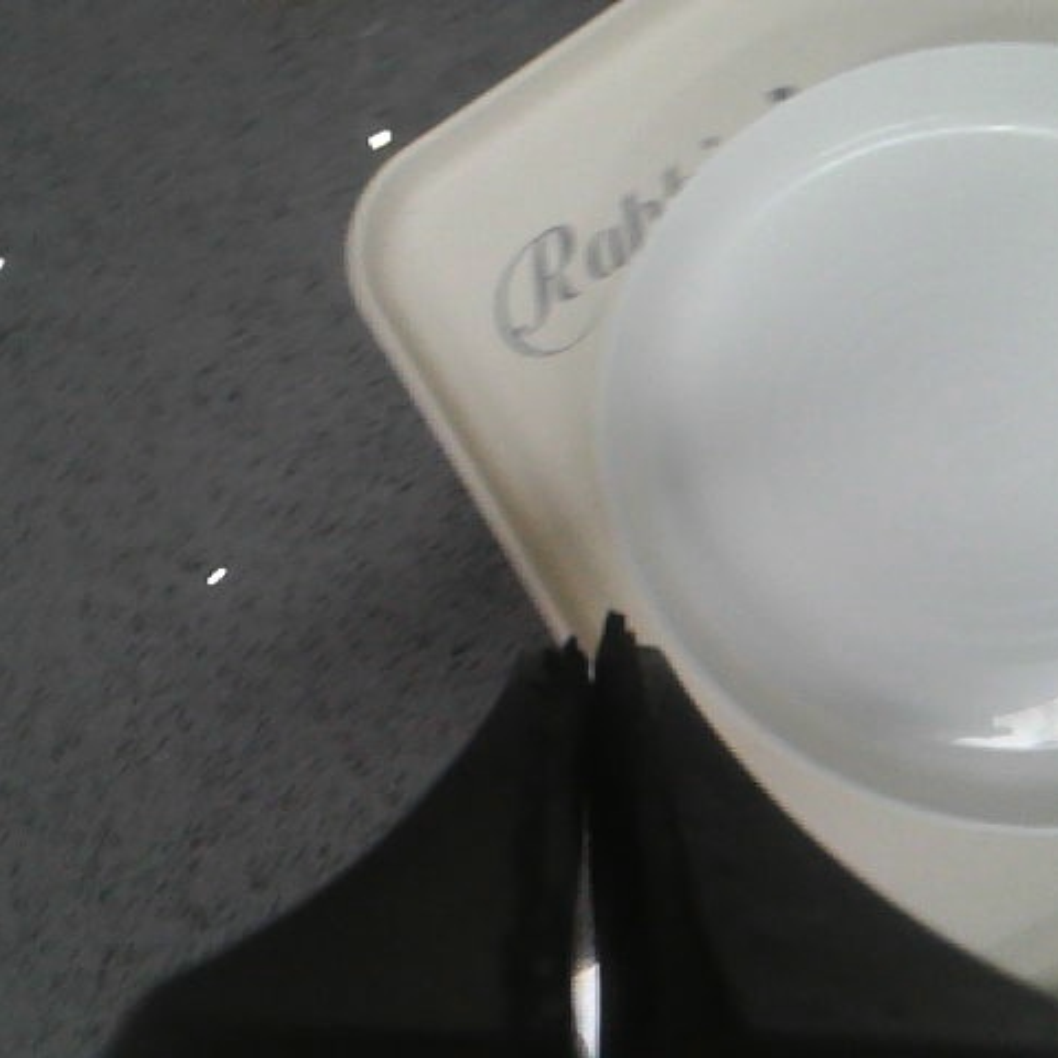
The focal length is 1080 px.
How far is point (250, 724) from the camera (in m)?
0.30
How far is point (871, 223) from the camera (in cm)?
27.7
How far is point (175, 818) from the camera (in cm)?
29.8
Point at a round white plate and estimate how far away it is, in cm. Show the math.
Location: (951, 446)
Edge pixels: (951, 49), (951, 814)
Span in pixels = 814 - 49 = 765 px
Physical span ≈ 17.9 cm
Depth = focal length * physical span / span in pixels = 1080 * 17.9 / 765 = 25.3 cm
